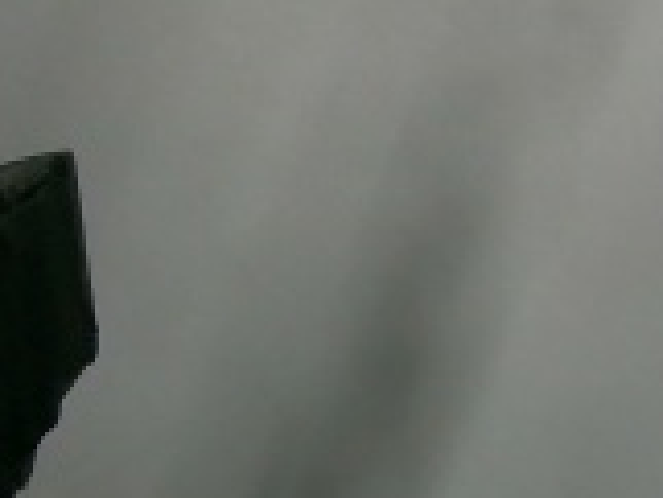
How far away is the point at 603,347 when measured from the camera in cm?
17.9

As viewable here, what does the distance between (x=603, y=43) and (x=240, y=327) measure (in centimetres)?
9.0

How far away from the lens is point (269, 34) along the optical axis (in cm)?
16.9

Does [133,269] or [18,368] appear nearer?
[18,368]

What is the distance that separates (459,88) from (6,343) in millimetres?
111

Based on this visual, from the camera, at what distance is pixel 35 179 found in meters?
0.087

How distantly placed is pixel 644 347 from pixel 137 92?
112 mm

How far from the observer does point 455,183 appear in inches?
6.84

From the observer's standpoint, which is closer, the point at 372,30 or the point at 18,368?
the point at 18,368

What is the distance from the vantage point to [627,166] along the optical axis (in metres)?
0.174

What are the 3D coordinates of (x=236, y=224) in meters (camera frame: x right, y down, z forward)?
(-0.017, -0.005, 0.174)

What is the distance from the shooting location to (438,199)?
0.571 feet

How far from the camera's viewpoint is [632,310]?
178mm

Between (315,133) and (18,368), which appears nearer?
(18,368)

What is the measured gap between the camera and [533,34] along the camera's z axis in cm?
17.0

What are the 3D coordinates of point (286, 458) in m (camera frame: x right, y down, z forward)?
(-0.008, 0.040, 0.180)

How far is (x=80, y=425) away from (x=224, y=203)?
0.049 m

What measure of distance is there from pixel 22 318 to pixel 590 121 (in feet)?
0.403

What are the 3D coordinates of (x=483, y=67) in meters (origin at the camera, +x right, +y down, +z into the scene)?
(0.030, -0.035, 0.171)

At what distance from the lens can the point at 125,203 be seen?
17.3cm

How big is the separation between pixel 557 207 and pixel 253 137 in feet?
0.201
